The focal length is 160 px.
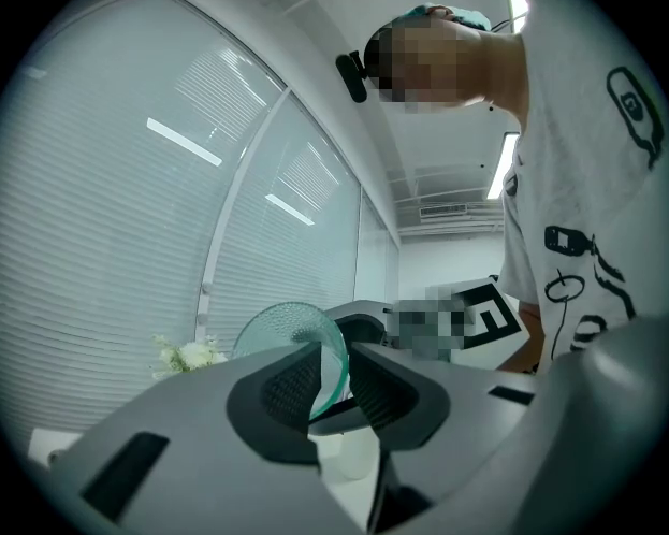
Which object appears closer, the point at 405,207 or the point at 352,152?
the point at 352,152

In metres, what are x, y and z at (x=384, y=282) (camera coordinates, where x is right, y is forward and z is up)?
(0.729, 2.271, -0.209)

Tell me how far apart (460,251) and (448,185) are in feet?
4.746

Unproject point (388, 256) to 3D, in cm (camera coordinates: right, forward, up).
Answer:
(85.0, 248.7, 18.0)

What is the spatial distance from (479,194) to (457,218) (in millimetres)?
758

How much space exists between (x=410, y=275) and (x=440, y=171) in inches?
83.76

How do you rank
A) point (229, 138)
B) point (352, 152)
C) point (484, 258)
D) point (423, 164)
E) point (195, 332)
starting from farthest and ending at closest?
point (484, 258) → point (423, 164) → point (352, 152) → point (229, 138) → point (195, 332)

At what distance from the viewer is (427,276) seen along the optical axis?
3.159 meters

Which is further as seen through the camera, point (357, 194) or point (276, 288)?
point (357, 194)

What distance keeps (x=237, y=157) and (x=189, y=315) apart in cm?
61.1

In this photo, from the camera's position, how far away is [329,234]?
3.542 feet

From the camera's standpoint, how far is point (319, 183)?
99.8 cm

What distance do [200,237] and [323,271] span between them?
0.697 metres

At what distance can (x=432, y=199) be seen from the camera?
2.945 meters

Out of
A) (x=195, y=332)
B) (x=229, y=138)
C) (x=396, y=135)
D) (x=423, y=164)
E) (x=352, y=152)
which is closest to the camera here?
(x=195, y=332)

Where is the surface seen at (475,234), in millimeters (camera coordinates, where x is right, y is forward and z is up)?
(3196, 2967, 754)

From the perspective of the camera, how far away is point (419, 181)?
8.522ft

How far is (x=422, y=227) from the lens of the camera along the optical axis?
3.127 metres

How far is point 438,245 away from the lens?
128.72 inches

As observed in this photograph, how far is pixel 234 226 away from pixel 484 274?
411.2 cm

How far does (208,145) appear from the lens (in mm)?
416

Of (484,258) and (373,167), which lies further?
(484,258)

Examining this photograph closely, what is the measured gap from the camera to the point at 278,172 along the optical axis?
0.714 metres
